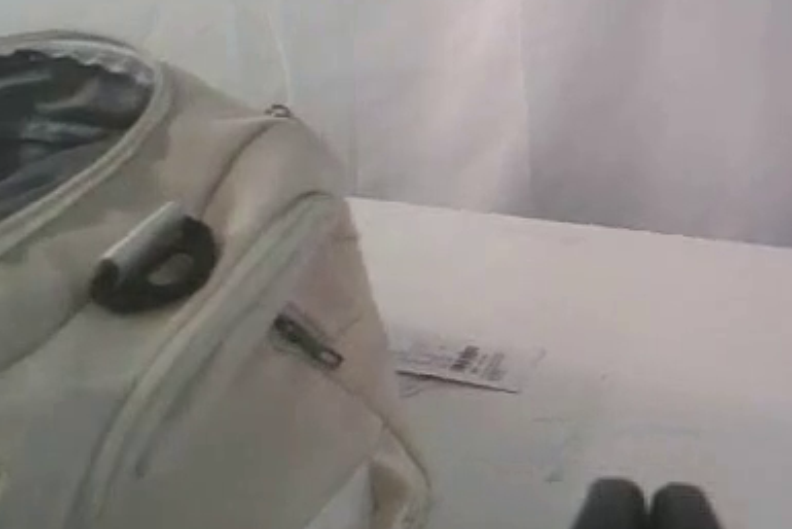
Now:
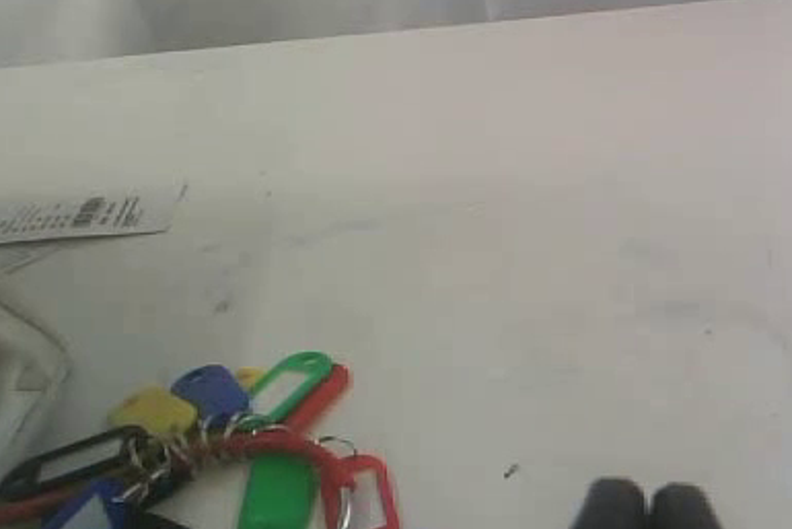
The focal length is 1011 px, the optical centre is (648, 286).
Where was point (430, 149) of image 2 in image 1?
[746, 370]
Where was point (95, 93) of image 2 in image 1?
[484, 245]
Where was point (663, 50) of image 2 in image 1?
out of view
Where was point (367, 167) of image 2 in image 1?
[689, 374]
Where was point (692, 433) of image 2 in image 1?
out of view
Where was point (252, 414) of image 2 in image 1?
out of view
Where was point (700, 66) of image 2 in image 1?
out of view
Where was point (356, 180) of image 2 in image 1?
[678, 384]
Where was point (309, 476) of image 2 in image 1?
out of view
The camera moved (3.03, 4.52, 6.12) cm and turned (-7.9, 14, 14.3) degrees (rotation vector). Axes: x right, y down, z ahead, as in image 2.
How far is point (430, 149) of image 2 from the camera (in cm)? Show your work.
Match in image 1: (746, 370)
Lens distortion: small
Without the rotation = (746, 370) rotated by (7.9, -14, -14.3) degrees = (500, 235)
Disparity in y = 235 - 149 = 86 px
Pixels from centre = 235 - 286 = -51 px
Depth = (focal length × move down - pixels from centre × move ahead) / disparity = (1011 × 4.52 - (-51) × 6.12) / 86 = (4569.72 - (-312.12)) / 86 = 4881.84 / 86 = 56.8 cm
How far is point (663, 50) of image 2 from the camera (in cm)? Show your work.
Match in image 1: out of view, so can't triangulate
Estimated depth ≈ 67.2 cm
